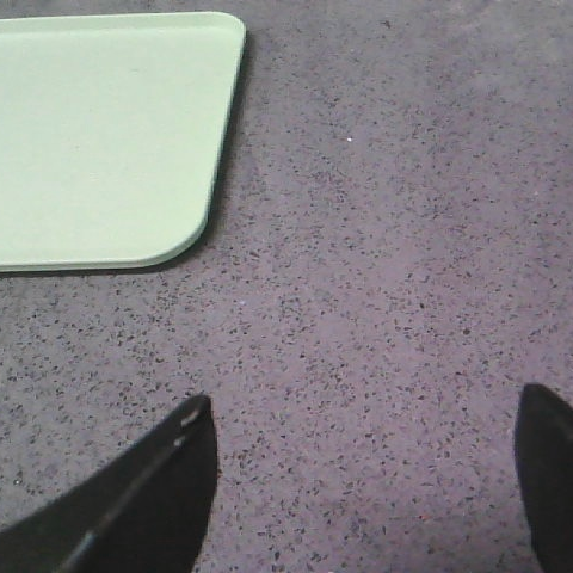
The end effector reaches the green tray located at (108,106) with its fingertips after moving 186 mm left, 34 mm up and 335 mm forward.
